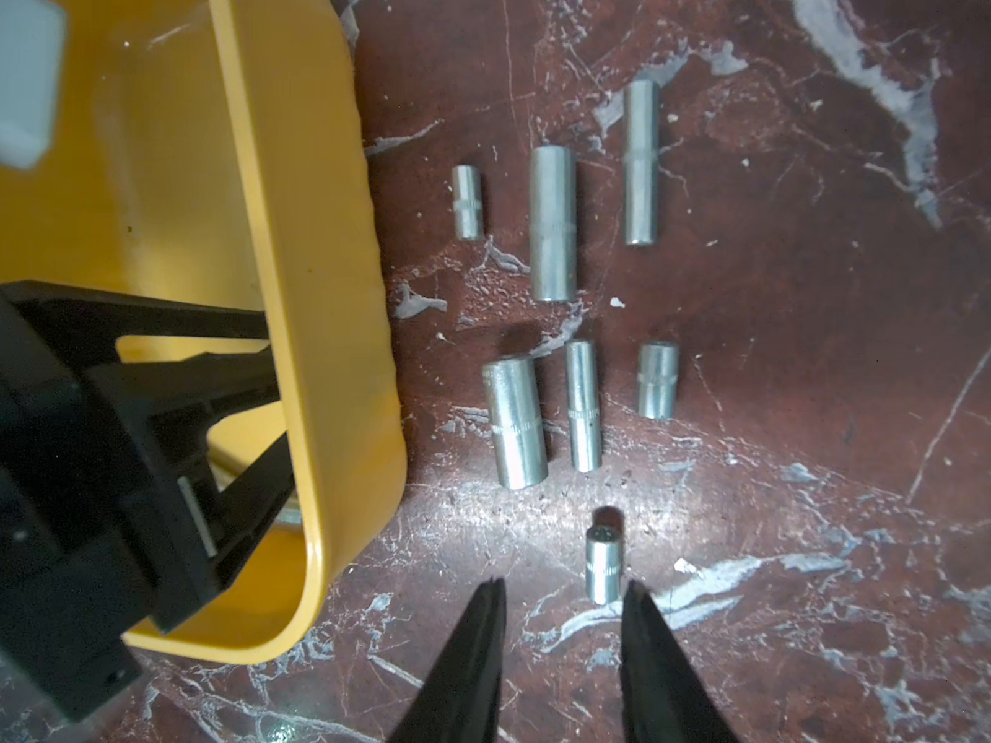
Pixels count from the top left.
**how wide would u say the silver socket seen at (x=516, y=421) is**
Around 0.019 meters

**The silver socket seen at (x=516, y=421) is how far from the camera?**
Around 0.158 meters

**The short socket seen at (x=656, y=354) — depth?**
Around 0.145 meters

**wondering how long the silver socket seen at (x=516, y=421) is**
Around 0.047 meters

